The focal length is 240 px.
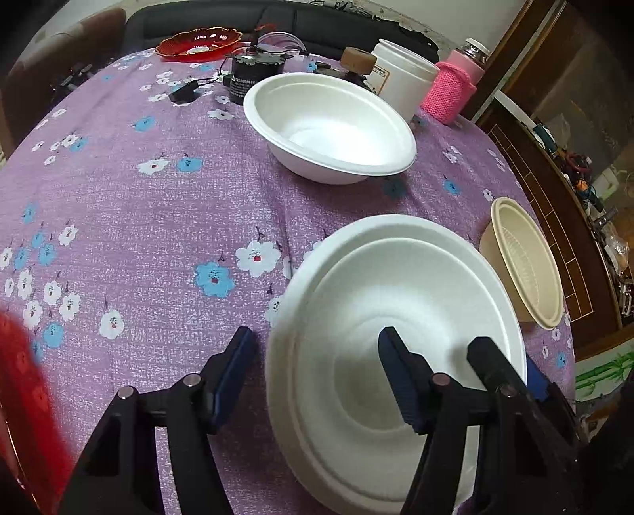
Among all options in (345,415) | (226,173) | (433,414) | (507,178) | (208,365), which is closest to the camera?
(433,414)

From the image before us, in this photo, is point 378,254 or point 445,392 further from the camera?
point 378,254

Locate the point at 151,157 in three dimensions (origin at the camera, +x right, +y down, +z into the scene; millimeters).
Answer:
(-135, -89, 151)

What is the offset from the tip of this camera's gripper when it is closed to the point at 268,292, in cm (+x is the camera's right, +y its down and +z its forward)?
(-2.7, -2.1, 0.1)

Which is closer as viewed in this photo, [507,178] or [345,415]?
[345,415]

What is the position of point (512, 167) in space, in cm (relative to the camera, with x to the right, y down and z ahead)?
(85.1, -43.4, 73.6)

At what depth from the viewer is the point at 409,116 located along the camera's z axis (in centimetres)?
24.8

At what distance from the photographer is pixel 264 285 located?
13.3 centimetres

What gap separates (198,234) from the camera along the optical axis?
5.34 inches

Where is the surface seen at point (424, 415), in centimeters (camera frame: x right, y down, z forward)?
(3.4, 4.8, 6.2)

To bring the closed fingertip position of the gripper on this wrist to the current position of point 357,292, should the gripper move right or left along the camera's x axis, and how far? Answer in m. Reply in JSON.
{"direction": "right", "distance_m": 0.022}

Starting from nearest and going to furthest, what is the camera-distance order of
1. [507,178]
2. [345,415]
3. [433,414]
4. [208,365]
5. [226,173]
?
1. [433,414]
2. [208,365]
3. [345,415]
4. [226,173]
5. [507,178]

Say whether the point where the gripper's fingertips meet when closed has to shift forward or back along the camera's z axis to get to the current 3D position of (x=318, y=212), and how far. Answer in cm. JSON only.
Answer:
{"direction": "forward", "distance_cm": 3.5}

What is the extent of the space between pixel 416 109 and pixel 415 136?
4.1 centimetres

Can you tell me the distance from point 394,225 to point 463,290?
2.63 inches

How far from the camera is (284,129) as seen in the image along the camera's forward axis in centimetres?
17.3

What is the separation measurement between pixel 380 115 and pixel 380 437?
0.241 meters

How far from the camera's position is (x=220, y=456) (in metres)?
0.088

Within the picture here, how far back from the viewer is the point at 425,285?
139 millimetres

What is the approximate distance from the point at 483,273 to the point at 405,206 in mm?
93

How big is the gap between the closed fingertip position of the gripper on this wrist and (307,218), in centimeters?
7.4

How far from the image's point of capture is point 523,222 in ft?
0.674

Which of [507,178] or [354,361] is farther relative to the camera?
[507,178]

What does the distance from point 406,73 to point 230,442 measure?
341 millimetres

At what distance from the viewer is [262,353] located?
11.8cm

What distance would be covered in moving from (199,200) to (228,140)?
0.071 metres

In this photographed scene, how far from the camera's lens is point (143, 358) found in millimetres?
98
